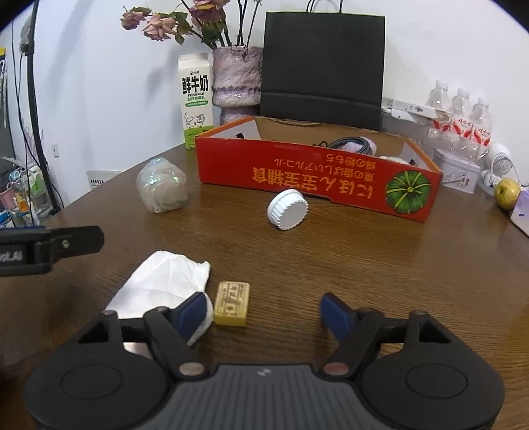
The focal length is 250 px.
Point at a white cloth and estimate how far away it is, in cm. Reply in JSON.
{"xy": [166, 278], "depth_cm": 18.0}
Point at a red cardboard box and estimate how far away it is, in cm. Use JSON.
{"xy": [260, 152], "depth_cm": 29.3}
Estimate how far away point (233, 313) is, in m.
0.152
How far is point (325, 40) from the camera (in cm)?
35.8
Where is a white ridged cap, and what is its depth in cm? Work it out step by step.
Location: (287, 209)
Edges: (271, 221), (303, 198)
Apparent size = sqrt((303 - 271)**2 + (221 - 198)**2) = 39 px
Real size ~ 3.9 cm
Distance = focal length * real size / apparent size = 250 * 3.9 / 39 = 25.0 cm
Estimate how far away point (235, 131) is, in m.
0.411
